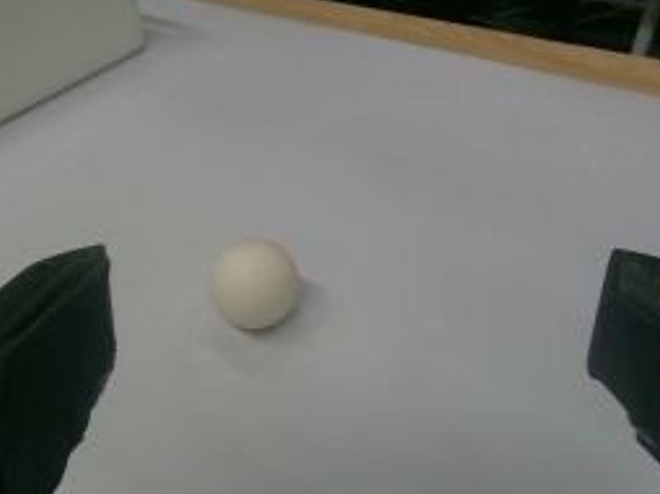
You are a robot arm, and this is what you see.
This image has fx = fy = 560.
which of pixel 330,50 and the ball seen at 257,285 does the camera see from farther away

pixel 330,50

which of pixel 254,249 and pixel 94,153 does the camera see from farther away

pixel 94,153

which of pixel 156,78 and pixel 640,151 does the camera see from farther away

pixel 156,78

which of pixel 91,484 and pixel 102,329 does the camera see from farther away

pixel 91,484

